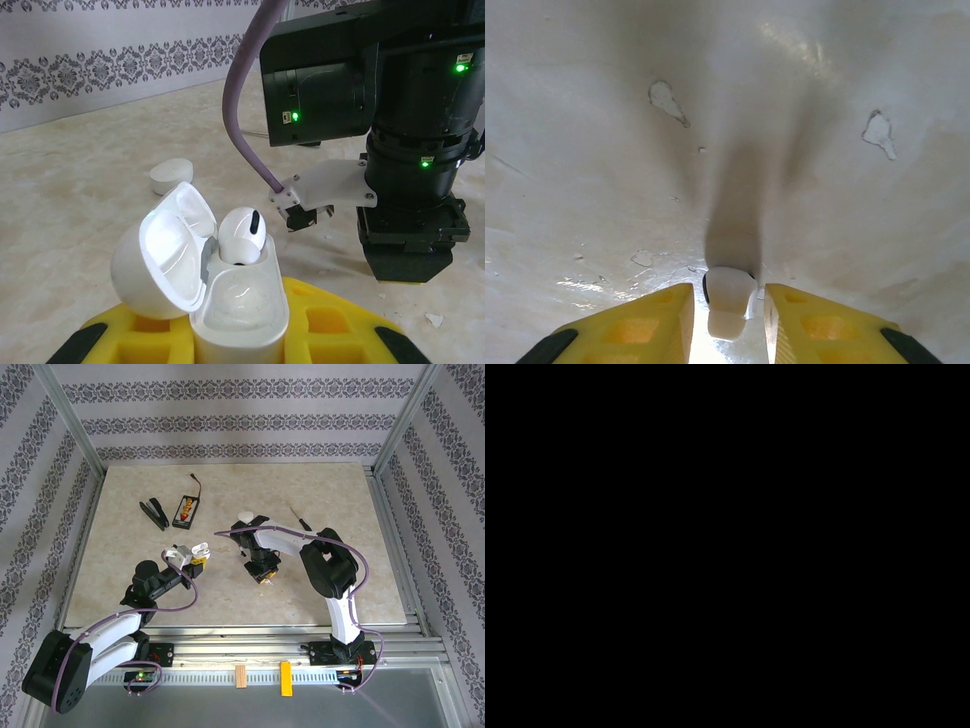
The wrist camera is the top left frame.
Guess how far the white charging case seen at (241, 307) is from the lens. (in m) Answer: around 0.066 m
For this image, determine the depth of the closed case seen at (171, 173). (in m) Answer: around 0.365 m
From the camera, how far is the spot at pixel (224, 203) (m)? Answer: around 0.363 m
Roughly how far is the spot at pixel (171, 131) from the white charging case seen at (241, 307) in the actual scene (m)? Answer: around 0.481 m
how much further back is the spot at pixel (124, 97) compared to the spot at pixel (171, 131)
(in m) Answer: around 0.086 m
